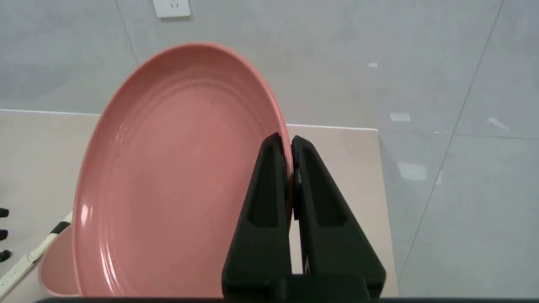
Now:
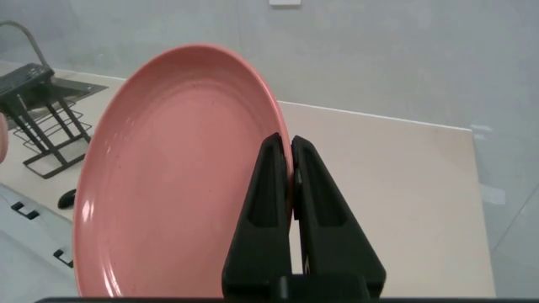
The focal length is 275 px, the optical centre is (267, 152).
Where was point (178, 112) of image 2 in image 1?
moved
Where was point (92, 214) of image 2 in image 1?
moved
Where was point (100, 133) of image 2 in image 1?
moved
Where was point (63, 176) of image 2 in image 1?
out of view
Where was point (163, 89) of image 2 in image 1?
moved
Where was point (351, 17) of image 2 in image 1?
[245, 31]
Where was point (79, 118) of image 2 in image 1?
out of view
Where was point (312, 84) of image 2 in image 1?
hidden
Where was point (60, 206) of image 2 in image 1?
out of view
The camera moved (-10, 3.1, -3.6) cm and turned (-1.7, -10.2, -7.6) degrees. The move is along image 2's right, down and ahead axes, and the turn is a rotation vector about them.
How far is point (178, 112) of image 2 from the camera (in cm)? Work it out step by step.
Same point in image 1: it moved, so can't triangulate
Estimated depth: about 17.1 cm
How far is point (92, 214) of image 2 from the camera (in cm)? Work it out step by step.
Same point in image 1: it moved, so can't triangulate
Estimated depth: about 17.9 cm
